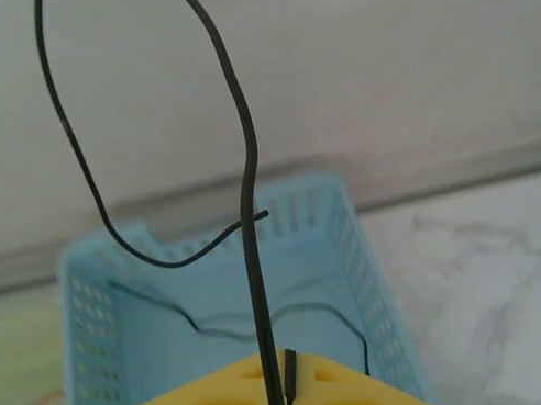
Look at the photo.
- Find the distance between the point at (439,34) and the camera.
- 262 millimetres
- When you look at this picture and think about how far things are from the camera, which would you say is nearer, the point at (304,74) or the point at (423,274)?
- the point at (304,74)
- Which has more distance from the camera: the point at (34,81) or the point at (443,200)?
- the point at (443,200)
- how far the point at (443,200) from the point at (439,34)
- 174 millimetres
- The point at (169,355) is how far from the camera?
- 348 millimetres
- Determine whether the point at (413,102) is positioned at a distance of less than 600 millimetres from the camera.
- yes
